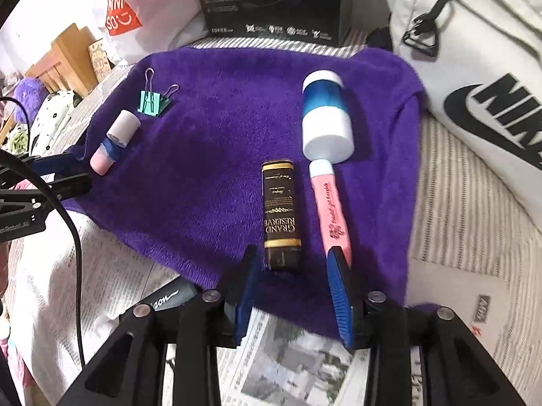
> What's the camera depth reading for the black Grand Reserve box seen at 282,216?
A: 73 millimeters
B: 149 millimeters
B
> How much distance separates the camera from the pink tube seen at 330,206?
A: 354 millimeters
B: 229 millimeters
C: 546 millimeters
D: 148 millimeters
D
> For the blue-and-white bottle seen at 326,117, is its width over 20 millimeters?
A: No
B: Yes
B
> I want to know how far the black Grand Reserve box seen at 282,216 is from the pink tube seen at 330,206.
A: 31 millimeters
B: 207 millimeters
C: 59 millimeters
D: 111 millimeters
A
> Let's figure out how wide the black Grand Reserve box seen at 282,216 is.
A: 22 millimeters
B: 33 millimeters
A
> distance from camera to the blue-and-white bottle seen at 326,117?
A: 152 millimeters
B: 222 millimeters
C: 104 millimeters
A
